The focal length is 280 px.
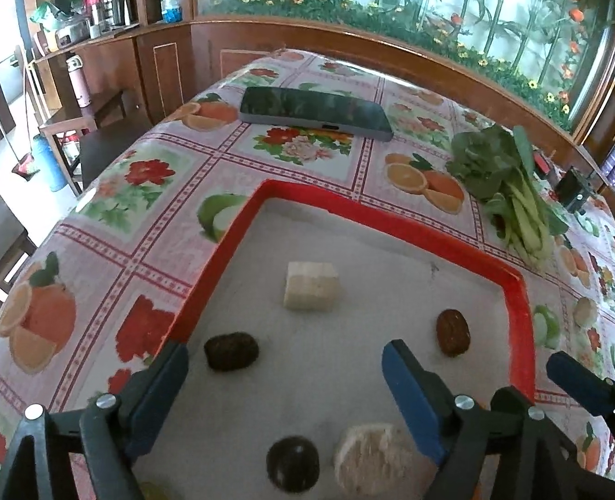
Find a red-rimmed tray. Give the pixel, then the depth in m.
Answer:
(385, 225), 0.177 m

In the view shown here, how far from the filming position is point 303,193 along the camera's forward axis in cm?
17.6

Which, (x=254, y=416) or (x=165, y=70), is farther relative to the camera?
(x=165, y=70)

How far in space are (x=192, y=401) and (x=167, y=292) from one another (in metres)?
0.07

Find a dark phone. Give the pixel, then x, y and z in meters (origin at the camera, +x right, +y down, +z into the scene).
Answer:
[316,112], at (0.012, -0.145, 0.274)

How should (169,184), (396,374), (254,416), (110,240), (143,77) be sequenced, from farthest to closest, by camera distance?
(143,77) > (169,184) > (110,240) > (254,416) > (396,374)

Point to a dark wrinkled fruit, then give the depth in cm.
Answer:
(231, 352), 12.5 cm

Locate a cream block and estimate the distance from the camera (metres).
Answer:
(311, 287), 0.145 metres

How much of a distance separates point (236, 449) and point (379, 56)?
3.765 ft

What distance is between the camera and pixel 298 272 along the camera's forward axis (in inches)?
5.76

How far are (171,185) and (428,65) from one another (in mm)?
1063

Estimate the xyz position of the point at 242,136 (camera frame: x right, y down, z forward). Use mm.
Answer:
(-59, -107, 246)

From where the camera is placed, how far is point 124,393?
0.216ft

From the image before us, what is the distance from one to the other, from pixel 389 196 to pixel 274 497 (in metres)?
0.22

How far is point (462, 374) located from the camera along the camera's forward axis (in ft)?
0.48

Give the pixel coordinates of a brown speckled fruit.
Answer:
(452, 332)

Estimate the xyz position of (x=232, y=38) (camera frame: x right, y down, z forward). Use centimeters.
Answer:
(-28.0, -86.3, 88.2)

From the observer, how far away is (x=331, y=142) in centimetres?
26.1

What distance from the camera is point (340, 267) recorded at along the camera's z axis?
17.4 centimetres

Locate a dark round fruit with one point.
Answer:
(293, 462)

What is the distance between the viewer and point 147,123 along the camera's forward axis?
2.495 feet

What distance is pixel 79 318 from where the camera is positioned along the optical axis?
0.405ft

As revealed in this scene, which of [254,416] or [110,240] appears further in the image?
[110,240]
